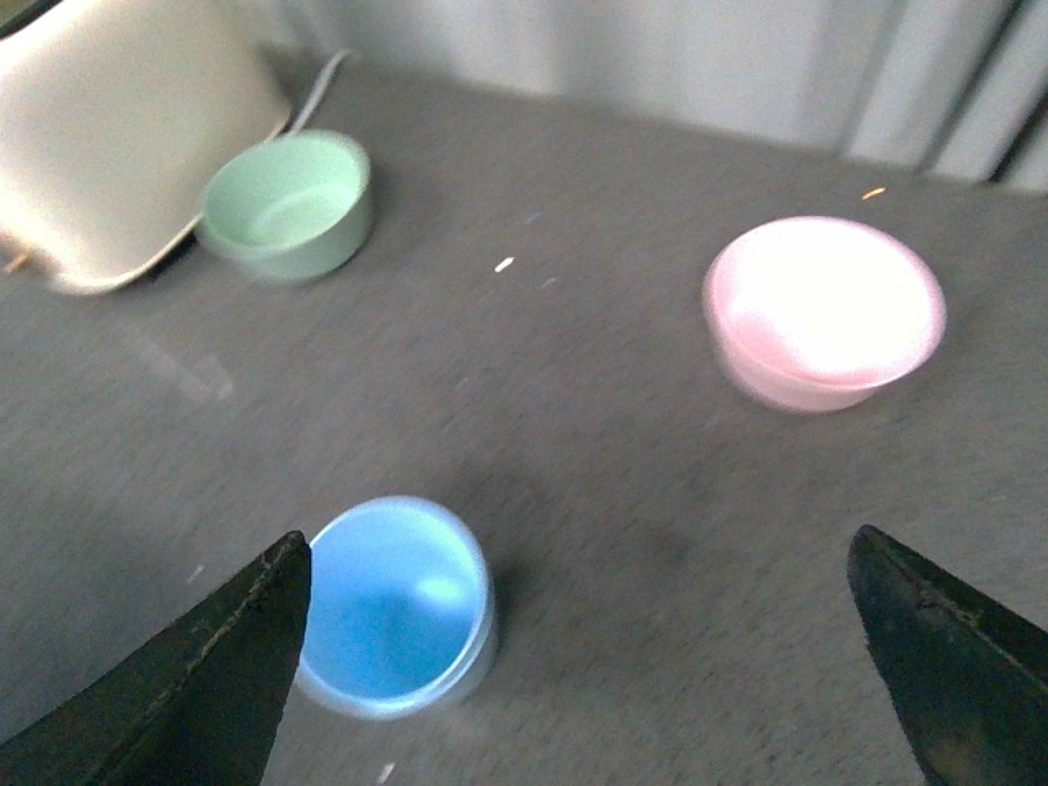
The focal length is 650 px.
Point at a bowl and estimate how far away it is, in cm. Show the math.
Location: (285, 213)
Edges: (203, 207), (370, 207)
Apparent size = 370 − 203 = 167 px
Physical size ≈ 12.0 cm
Distance = focal length × physical size / apparent size = 650 × 12.0 / 167 = 46.7 cm
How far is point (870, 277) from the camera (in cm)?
38.4
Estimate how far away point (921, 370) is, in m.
0.381
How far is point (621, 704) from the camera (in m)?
0.301
